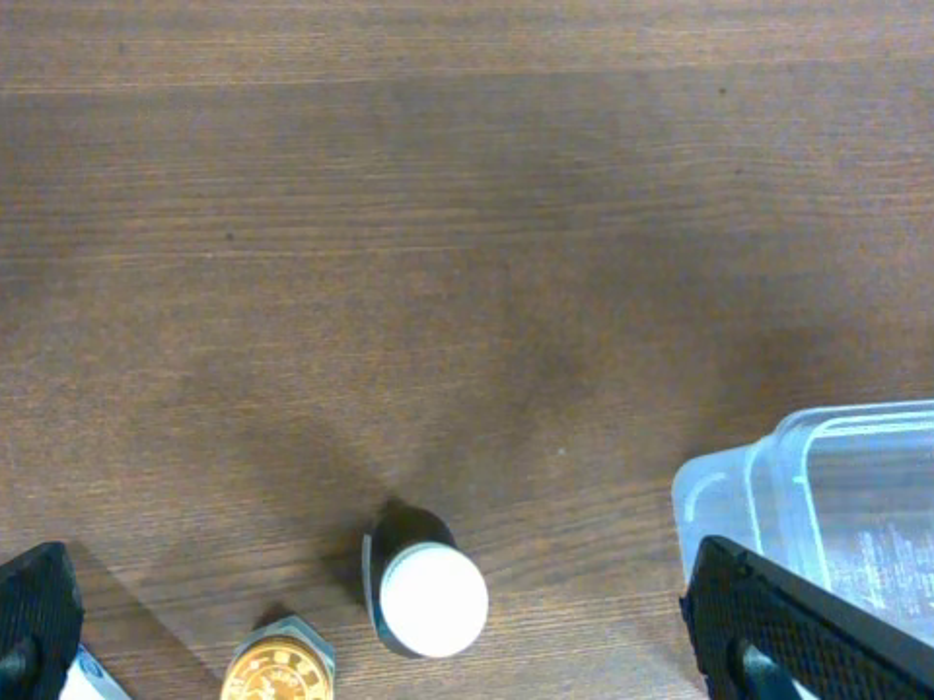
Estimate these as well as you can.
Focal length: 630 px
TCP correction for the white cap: Right by 1 in, then down by 3 in.
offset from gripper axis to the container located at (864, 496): Right by 9 in, then down by 5 in.
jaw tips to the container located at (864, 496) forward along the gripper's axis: 7 in.
